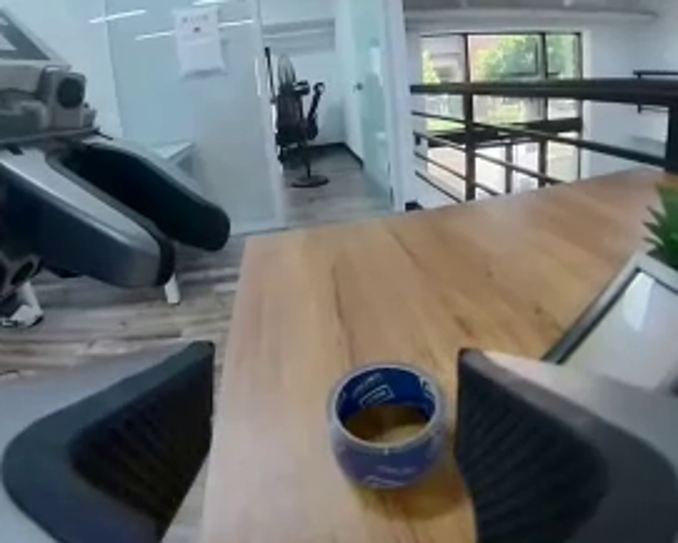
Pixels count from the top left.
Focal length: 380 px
The point at (484, 51): less than 2 meters from camera?
no
The blue roll at (386, 426): less than 0.4 meters from camera?
yes
The point at (313, 364): less than 0.97 meters from camera?
yes
The point at (156, 321): less than 0.7 meters from camera?
no
The point at (371, 6): less than 1 meter from camera?
no
